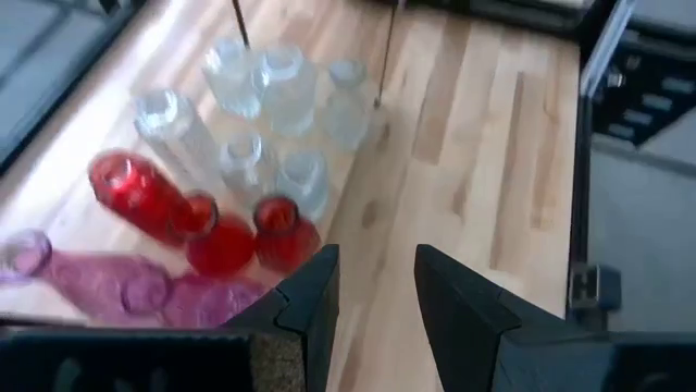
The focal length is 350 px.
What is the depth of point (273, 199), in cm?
29.0
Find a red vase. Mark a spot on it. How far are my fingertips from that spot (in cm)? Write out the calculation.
Where the fingertips would meet: pixel (383, 260), depth ≈ 11.0 cm
Red vase: pixel (136, 192), depth ≈ 28.2 cm
Forward = object depth − fingertip depth = 28.2 − 11.0 = 17.2 cm
Right of the fingertips ≈ -18.3 cm
Down from the fingertips ≈ -2.5 cm
Total distance = √(forward² + right² + down²) = √(17.2² + (-18.3)² + (-2.5)²) = 25.2 cm
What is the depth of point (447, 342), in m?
0.081
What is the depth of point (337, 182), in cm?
42.1
